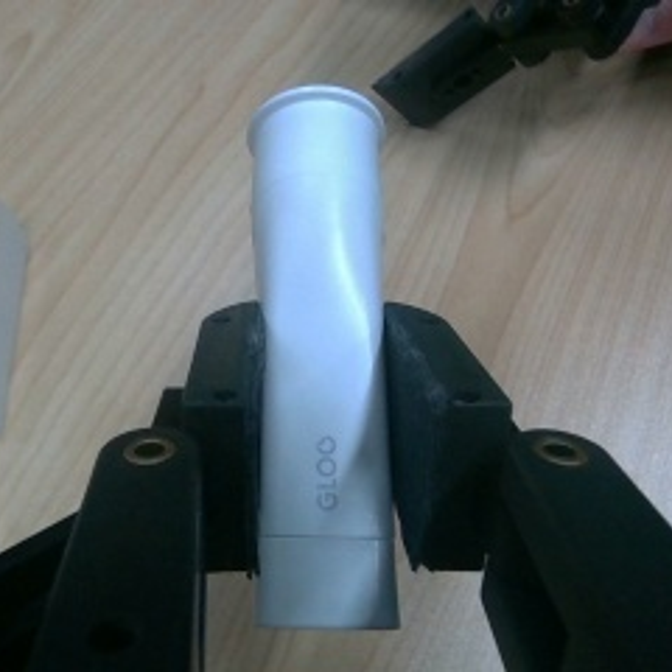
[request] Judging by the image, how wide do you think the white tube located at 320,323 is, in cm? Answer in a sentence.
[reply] A gripper closing on the white tube located at 320,323 needs an opening of about 1.7cm.
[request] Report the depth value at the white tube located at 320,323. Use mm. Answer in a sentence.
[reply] The white tube located at 320,323 sits 88mm from the camera.
